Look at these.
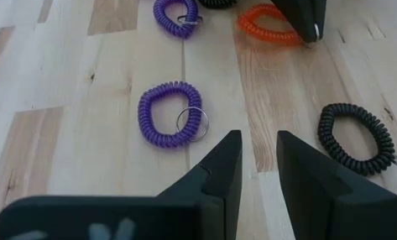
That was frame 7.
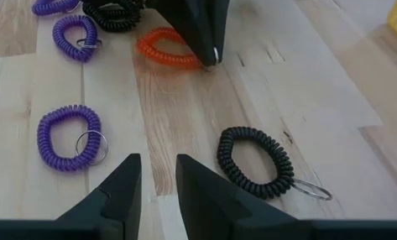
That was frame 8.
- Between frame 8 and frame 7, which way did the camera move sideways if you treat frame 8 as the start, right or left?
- left
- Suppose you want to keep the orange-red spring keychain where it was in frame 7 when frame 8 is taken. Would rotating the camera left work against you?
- no
